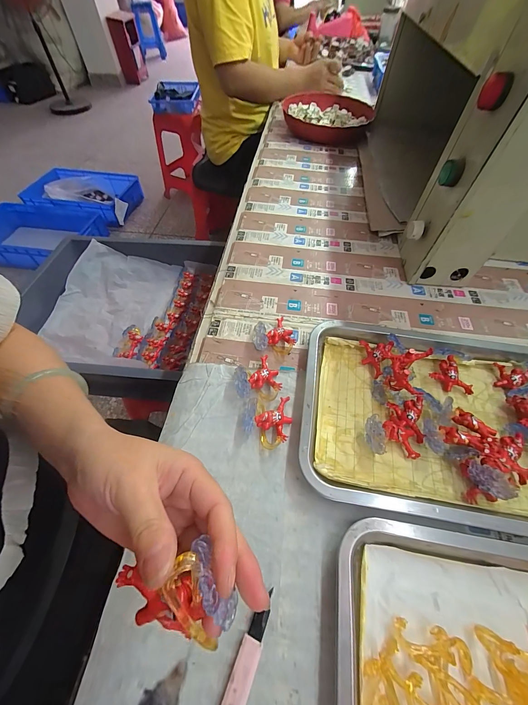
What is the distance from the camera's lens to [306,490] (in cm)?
26.9

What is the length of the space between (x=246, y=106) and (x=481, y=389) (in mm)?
1212

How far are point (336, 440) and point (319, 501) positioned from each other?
63mm

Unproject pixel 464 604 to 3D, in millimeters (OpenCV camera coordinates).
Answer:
(165, 207, 225)

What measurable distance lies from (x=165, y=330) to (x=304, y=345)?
0.423m

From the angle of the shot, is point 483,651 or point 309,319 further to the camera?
point 309,319

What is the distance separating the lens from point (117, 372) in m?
0.503

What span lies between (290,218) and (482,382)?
41.9 centimetres

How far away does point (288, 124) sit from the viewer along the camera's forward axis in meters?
0.778

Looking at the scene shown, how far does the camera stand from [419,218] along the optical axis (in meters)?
0.407

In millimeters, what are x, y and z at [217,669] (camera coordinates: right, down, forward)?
(-35, 233, 202)

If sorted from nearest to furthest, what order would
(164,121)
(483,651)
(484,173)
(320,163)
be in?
(483,651)
(484,173)
(320,163)
(164,121)

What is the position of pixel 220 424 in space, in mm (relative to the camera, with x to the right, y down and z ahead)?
(-48, 79, 302)

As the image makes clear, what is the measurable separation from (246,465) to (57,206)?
8.277 feet

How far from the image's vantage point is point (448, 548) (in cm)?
23.4

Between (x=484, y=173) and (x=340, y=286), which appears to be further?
(x=340, y=286)

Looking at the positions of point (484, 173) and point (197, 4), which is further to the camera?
point (197, 4)

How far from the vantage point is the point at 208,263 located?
781 mm

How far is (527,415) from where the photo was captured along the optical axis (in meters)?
0.293

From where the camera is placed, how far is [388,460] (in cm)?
28.4

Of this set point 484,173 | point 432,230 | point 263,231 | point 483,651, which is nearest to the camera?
point 483,651

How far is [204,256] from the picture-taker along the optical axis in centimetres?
76.3

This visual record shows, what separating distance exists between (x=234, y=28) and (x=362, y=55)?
0.689 metres
